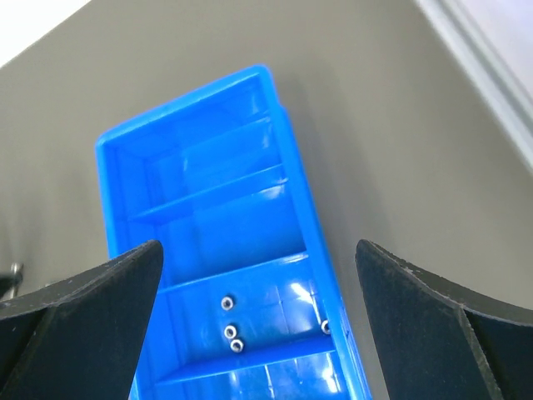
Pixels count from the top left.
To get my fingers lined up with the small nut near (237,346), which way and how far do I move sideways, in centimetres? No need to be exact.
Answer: left: 3cm
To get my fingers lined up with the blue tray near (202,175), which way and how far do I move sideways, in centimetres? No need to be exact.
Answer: left: 7cm
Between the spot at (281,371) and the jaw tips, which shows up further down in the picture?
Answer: the spot at (281,371)
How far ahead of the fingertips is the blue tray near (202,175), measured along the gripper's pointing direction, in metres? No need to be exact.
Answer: roughly 0.19m
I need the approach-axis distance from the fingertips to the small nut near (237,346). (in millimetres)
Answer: roughly 24mm
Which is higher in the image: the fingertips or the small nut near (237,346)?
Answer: the fingertips
